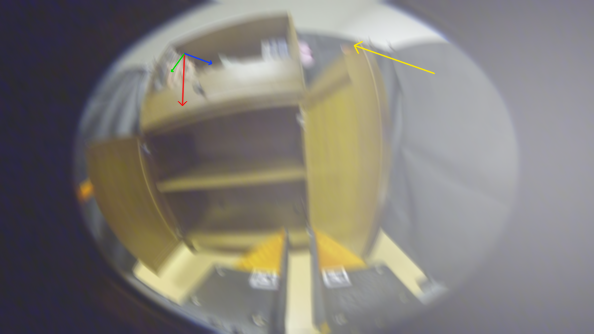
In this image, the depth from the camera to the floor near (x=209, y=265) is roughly 410 mm.
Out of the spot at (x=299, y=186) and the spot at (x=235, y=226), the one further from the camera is the spot at (x=299, y=186).
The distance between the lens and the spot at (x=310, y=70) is 677 mm.
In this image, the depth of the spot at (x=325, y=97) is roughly 198 mm.
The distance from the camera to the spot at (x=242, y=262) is 80 mm.
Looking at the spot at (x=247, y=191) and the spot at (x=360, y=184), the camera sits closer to the spot at (x=360, y=184).
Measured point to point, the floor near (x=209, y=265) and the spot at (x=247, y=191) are 478 mm apart.
